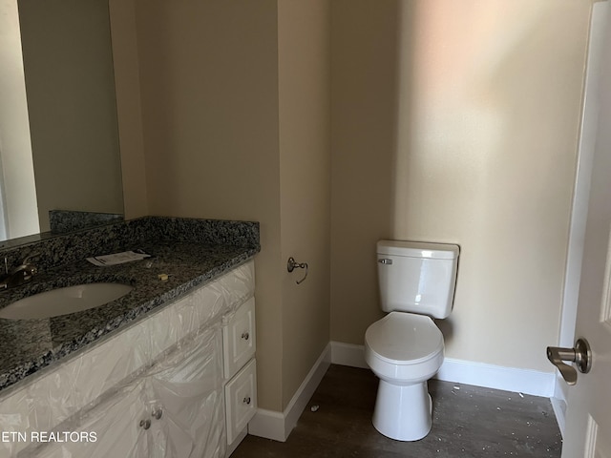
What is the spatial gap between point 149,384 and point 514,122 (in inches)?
79.3

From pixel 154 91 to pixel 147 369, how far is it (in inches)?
47.7

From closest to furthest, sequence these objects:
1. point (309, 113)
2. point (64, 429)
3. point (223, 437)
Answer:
point (64, 429) < point (223, 437) < point (309, 113)

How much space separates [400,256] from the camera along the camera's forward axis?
238 cm

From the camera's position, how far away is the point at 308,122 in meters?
2.19

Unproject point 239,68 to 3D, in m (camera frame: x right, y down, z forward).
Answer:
(-0.26, -0.64, 1.81)

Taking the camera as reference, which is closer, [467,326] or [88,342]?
[88,342]

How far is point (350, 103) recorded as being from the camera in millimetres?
2518

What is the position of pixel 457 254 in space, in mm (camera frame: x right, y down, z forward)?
(786, 131, 2354)

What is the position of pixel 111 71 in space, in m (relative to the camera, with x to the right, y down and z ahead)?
(-0.80, -0.65, 1.88)

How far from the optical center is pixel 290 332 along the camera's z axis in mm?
2076

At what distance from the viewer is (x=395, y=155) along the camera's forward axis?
2.48 metres

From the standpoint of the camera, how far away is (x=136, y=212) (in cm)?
202

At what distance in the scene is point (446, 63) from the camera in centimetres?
232

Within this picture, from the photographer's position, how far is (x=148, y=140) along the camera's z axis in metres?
2.02

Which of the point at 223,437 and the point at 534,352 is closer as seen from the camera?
the point at 223,437

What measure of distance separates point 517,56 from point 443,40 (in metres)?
0.37

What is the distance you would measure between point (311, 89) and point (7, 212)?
1382 millimetres

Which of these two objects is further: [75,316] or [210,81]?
[210,81]

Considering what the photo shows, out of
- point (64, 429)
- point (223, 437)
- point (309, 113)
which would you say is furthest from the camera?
point (309, 113)

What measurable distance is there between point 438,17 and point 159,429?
221cm

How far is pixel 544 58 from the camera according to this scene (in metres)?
2.18

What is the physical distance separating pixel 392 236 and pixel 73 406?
1851 mm
